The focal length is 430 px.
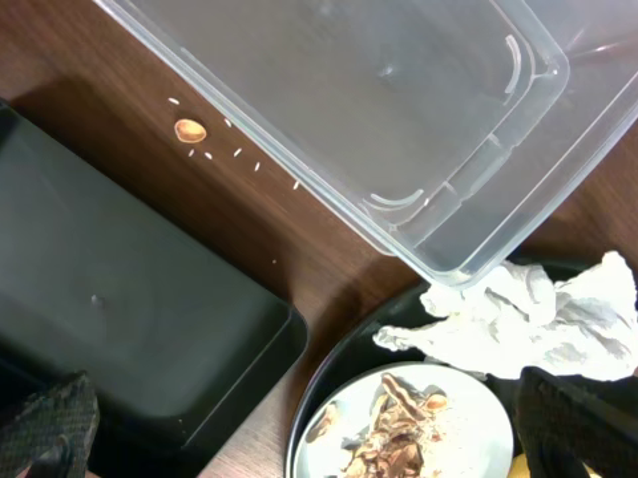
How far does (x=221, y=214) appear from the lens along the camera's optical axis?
0.313 m

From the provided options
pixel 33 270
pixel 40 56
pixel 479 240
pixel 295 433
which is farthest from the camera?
pixel 295 433

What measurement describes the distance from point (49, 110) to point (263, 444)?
30.3cm

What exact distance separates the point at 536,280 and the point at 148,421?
32.1cm

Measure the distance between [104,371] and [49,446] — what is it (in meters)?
0.286

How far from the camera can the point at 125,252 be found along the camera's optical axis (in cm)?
31.0

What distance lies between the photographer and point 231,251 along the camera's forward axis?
321 millimetres

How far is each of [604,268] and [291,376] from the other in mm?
253

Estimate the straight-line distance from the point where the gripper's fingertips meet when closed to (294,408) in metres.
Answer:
0.284

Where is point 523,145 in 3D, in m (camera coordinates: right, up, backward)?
(0.145, 0.067, -0.308)

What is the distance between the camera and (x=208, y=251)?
0.317 m

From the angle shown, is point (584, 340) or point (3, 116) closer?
point (3, 116)

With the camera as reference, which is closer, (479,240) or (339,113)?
(479,240)

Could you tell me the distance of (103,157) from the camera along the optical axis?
294 millimetres

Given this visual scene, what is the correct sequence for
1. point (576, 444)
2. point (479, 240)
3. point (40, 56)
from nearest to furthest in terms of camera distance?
1. point (576, 444)
2. point (479, 240)
3. point (40, 56)

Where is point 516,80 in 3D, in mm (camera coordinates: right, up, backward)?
(142, 115, -312)

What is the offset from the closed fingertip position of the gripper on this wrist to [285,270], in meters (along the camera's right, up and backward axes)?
(-0.023, 0.010, -0.234)

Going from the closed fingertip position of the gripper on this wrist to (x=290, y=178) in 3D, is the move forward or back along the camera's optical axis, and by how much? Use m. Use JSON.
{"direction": "forward", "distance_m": 0.218}

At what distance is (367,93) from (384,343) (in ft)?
0.610

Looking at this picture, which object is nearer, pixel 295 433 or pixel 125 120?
pixel 125 120

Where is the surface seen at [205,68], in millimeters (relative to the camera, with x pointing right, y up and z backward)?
(-75, 113, -283)

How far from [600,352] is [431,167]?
0.623 feet

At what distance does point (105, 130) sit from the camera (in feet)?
0.951

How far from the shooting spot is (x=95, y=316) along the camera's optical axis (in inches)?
12.54

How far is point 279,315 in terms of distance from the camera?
336mm

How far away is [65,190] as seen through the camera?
0.294 meters

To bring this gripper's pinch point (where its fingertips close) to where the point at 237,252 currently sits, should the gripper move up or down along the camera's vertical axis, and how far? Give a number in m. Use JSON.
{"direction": "up", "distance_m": 0.023}
